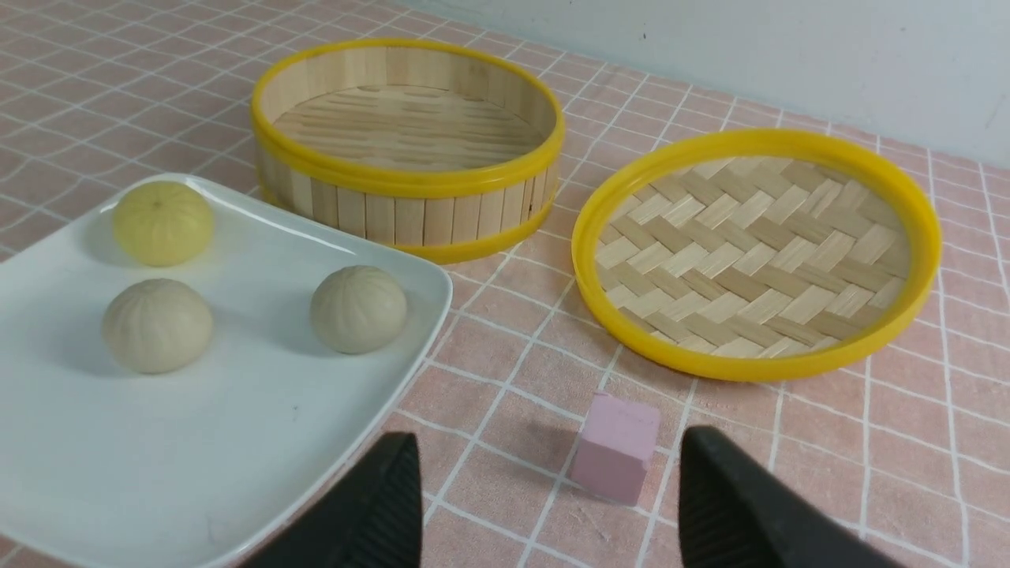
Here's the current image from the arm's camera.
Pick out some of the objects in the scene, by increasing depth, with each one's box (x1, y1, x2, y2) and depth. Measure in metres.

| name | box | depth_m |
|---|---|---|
| white tray | [0, 174, 451, 568] | 0.329 |
| pink block | [570, 392, 660, 506] | 0.332 |
| beige ball | [101, 278, 214, 374] | 0.359 |
| beige ball | [310, 266, 407, 354] | 0.383 |
| yellow ball | [112, 181, 214, 267] | 0.421 |
| woven bamboo lid | [596, 157, 909, 358] | 0.481 |
| round bamboo basket | [573, 130, 941, 381] | 0.483 |
| round bamboo basket | [251, 39, 564, 263] | 0.545 |

